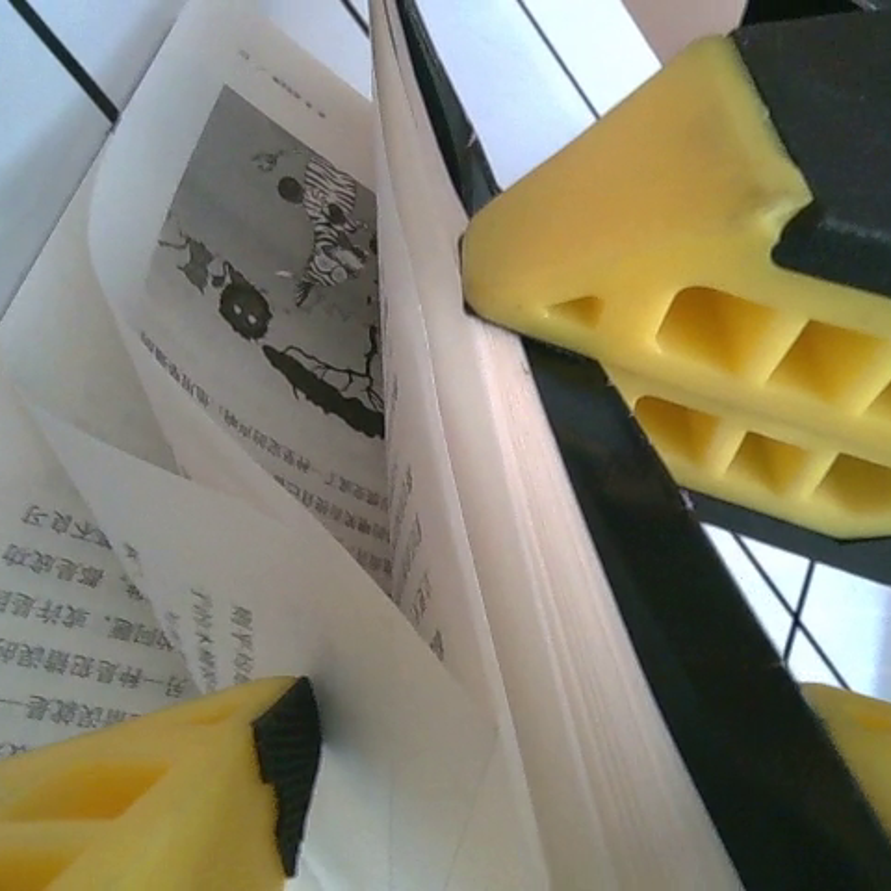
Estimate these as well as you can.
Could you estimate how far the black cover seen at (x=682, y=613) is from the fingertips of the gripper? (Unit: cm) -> 3.8 cm
